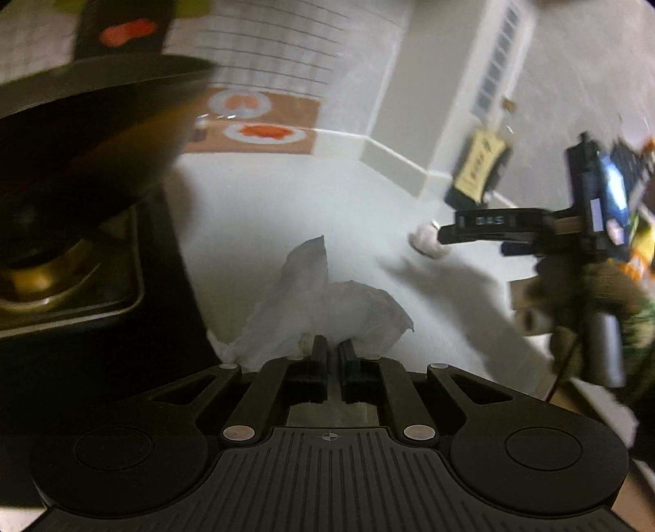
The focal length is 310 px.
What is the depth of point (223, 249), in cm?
29.3
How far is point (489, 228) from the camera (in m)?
0.22
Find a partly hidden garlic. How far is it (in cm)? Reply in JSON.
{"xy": [425, 245], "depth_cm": 38.9}
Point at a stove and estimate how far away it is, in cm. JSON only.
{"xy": [82, 295], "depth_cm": 17.7}
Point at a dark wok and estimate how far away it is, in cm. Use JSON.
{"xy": [82, 135], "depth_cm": 8.2}
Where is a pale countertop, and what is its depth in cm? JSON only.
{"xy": [286, 204], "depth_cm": 40.6}
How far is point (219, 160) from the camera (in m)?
0.47
